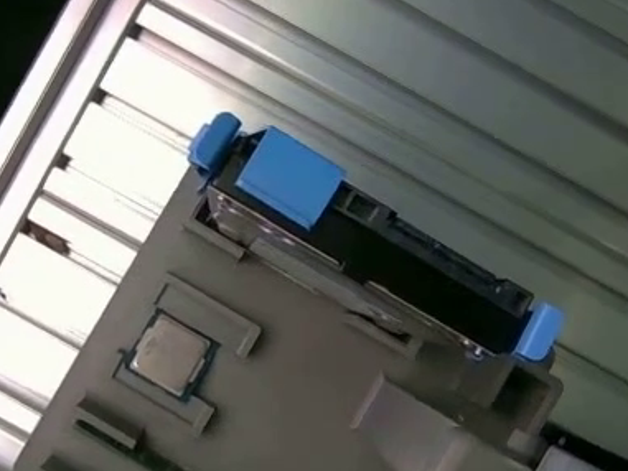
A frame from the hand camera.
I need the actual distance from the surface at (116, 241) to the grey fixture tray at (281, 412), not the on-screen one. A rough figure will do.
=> approximately 13 centimeters
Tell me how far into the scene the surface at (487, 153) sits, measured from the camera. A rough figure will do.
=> approximately 37 centimeters
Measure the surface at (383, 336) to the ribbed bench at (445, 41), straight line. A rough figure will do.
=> approximately 17 centimeters
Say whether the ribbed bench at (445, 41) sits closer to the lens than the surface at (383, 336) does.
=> nope
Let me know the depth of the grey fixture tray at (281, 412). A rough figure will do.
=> approximately 33 centimeters
